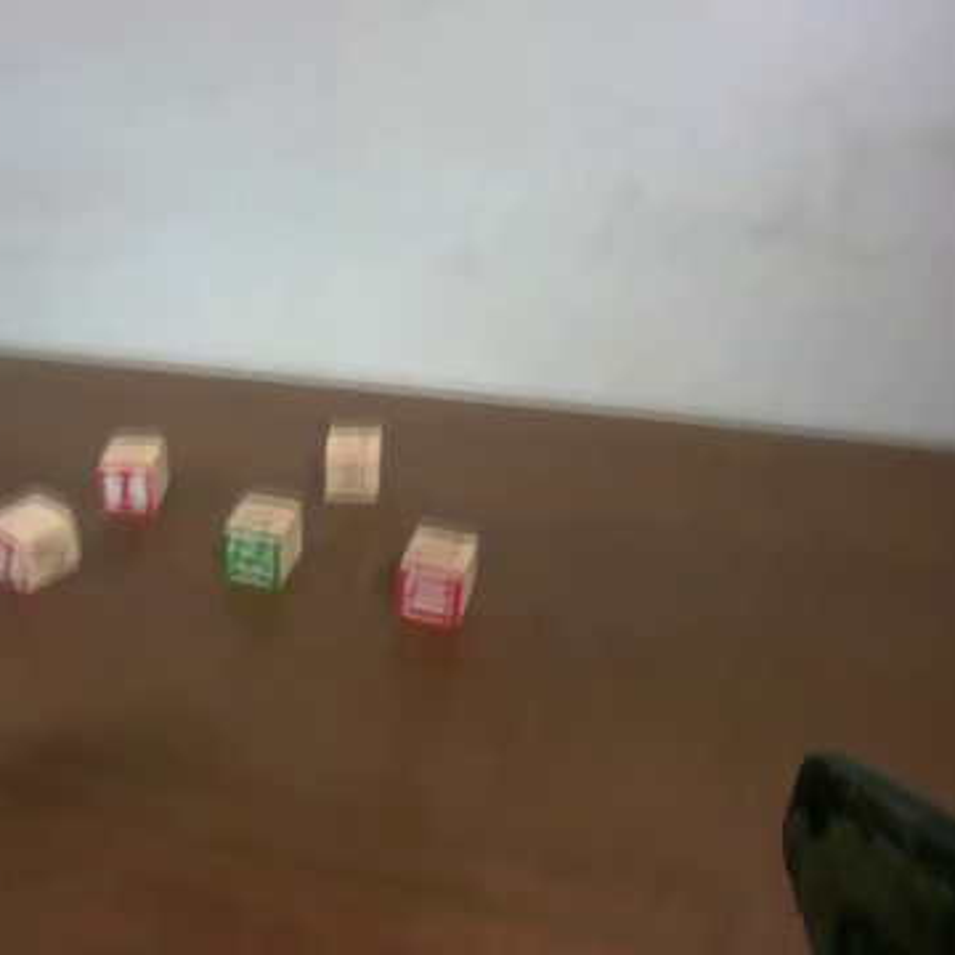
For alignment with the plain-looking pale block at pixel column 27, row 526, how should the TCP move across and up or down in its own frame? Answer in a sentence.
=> Go 168 mm left and 123 mm down.
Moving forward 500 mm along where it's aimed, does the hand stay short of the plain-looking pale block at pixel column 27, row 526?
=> No.
